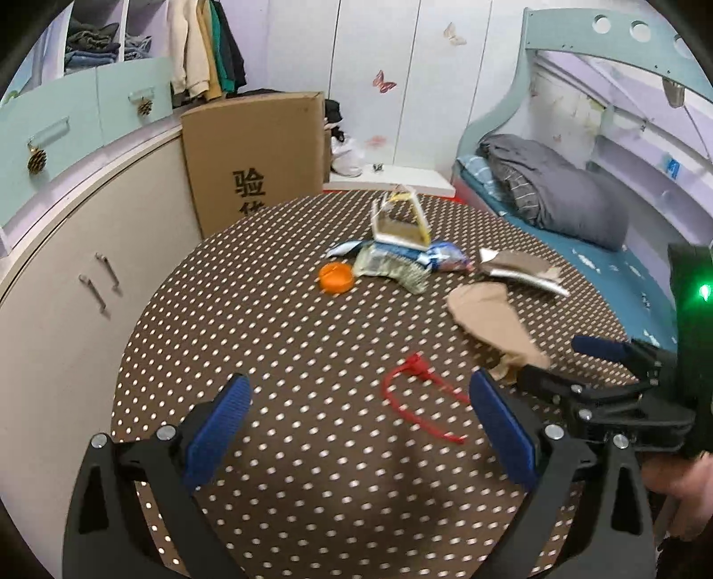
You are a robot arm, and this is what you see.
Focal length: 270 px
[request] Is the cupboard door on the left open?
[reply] No, it's closed.
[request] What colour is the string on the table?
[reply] The string is red.
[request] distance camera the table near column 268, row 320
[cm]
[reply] 21.6
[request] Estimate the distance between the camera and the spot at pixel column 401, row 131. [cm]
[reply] 130.6
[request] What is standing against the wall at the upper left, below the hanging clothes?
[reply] It is a large brown cardboard box.
